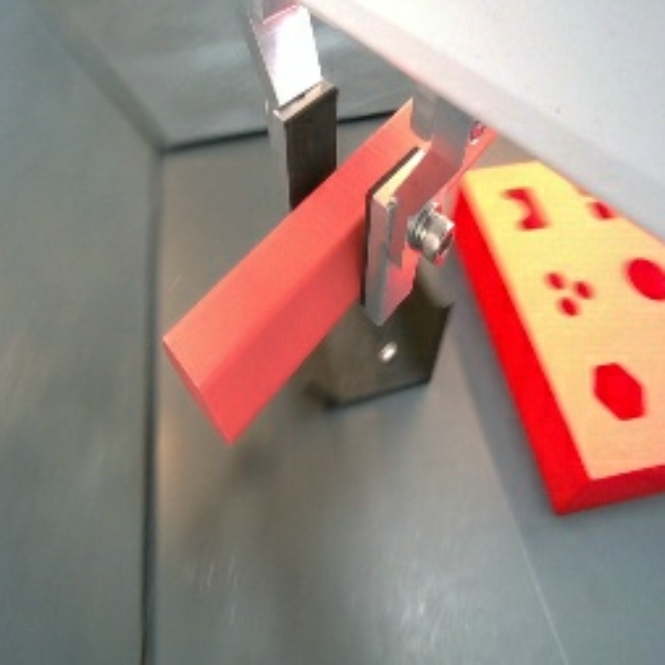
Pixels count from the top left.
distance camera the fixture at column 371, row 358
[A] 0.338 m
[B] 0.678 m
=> A
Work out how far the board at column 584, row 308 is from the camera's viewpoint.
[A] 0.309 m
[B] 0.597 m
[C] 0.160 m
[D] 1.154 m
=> A
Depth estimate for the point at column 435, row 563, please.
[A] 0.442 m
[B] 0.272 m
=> B
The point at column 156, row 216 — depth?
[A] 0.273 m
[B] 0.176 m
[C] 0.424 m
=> C
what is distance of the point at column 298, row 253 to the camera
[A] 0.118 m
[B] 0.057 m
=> A
